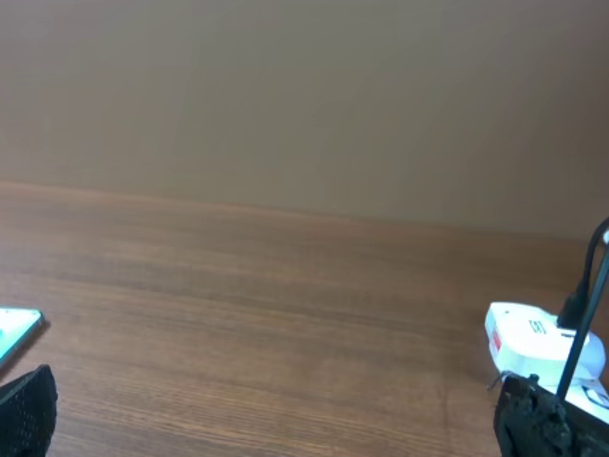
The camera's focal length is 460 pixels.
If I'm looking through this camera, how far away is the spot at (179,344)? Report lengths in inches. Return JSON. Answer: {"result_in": 15.0}
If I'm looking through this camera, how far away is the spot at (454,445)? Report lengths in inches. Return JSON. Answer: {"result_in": 12.3}
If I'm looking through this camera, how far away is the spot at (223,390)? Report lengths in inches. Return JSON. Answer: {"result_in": 13.3}
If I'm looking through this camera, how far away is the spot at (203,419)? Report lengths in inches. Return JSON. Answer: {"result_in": 12.3}
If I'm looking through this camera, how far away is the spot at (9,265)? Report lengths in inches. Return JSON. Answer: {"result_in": 18.5}
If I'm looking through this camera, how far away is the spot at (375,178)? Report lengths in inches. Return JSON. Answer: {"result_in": 24.2}
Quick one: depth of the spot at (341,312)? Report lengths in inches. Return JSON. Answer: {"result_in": 17.3}
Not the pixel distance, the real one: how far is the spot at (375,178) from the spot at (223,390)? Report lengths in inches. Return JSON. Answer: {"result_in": 14.4}
